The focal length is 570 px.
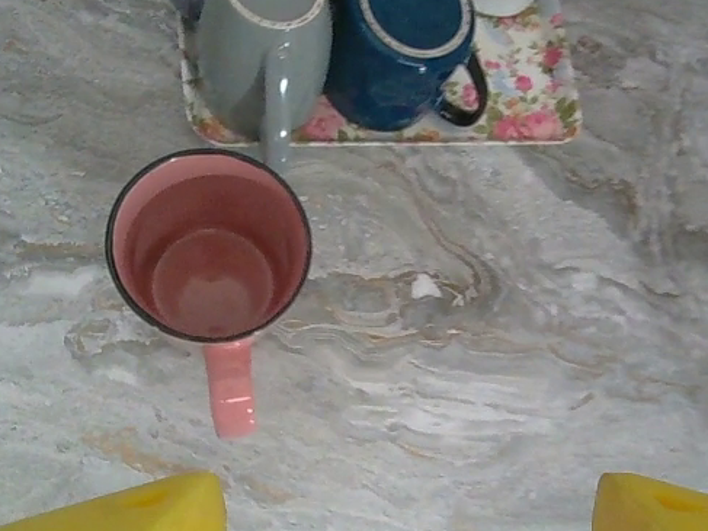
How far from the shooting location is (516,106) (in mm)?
448

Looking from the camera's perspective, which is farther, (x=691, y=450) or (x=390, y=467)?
(x=691, y=450)

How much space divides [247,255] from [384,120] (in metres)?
0.134

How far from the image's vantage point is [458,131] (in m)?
0.431

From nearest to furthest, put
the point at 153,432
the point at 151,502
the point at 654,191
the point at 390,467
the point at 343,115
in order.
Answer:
the point at 151,502
the point at 153,432
the point at 390,467
the point at 343,115
the point at 654,191

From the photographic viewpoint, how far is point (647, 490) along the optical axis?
0.249 ft

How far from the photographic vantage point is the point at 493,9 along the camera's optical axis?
0.448 m

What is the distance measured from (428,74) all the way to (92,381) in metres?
0.269

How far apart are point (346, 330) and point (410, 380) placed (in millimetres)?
55

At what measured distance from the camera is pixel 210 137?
15.13 inches

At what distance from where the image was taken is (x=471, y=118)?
40.7 cm

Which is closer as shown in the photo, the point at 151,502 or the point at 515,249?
the point at 151,502

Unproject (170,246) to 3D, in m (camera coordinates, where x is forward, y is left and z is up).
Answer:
(0.356, 0.110, 0.011)

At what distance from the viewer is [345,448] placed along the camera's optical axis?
36.5 centimetres

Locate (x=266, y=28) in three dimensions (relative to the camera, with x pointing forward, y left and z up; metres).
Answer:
(0.298, 0.044, 0.120)

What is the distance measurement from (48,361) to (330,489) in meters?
0.183

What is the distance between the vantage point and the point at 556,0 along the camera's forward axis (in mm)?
463

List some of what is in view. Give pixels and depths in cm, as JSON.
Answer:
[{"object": "grey marble counter", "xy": [511, 346], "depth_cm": 40.6}, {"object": "floral rectangular tray", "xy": [540, 115], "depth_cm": 45.1}, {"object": "dark blue mug", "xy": [403, 28], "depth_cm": 33.9}, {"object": "pale grey mug", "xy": [266, 28], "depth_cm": 29.8}, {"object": "pink ceramic mug", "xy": [208, 246], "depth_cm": 36.1}]
